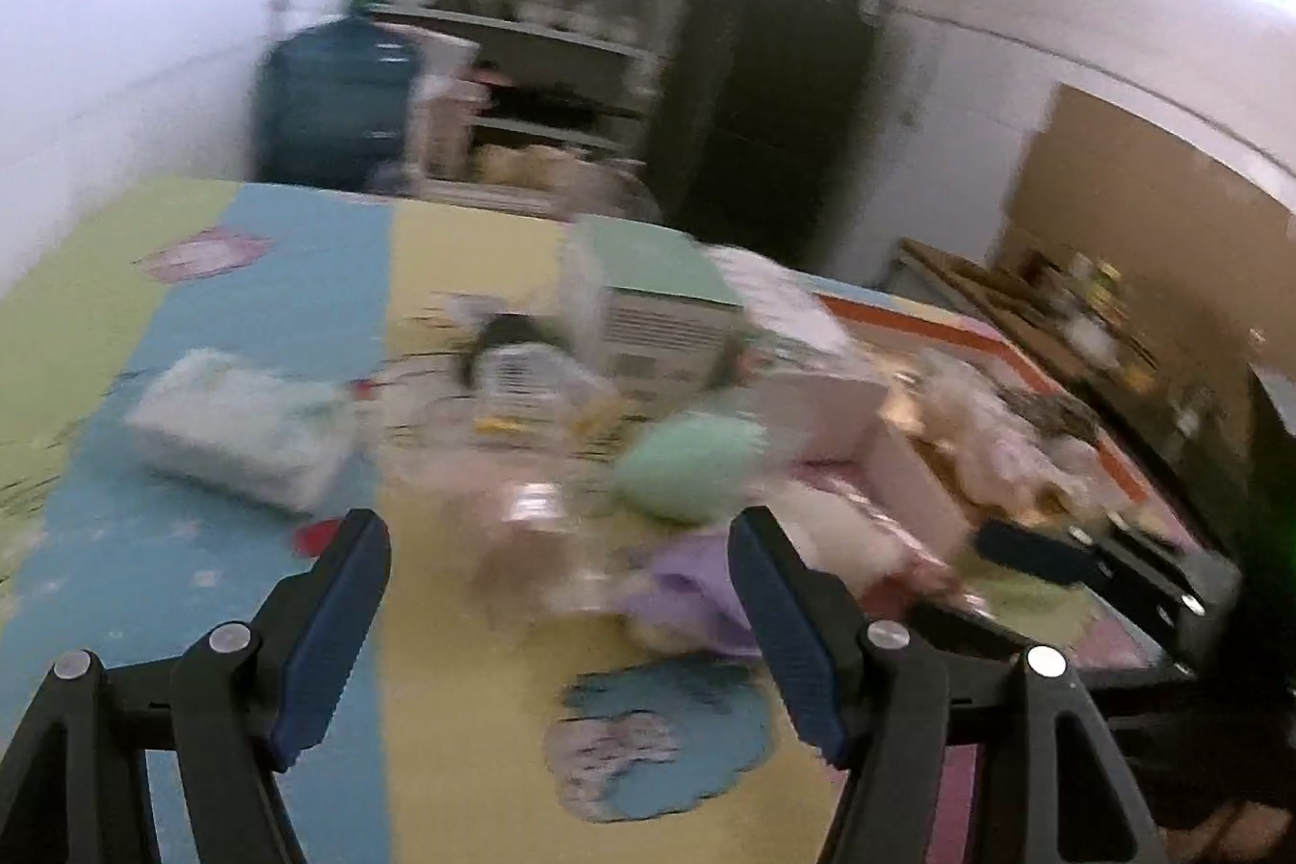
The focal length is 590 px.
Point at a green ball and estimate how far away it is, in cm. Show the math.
Position in the image: (690, 464)
Edge pixels: (620, 454), (754, 476)
Span in pixels = sqrt((754 - 620)**2 + (476 - 454)**2) = 136 px
Actual span ~ 5.0 cm
Depth = focal length * actual span / span in pixels = 590 * 5.0 / 136 = 21.7 cm
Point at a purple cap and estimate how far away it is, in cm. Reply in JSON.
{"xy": [695, 589], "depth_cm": 15.6}
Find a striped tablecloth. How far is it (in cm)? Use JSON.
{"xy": [454, 748], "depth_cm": 13.3}
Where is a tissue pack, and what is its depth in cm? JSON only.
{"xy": [243, 431], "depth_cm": 17.2}
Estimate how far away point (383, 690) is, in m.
0.142
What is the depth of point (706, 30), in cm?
181.5
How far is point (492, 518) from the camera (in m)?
0.158
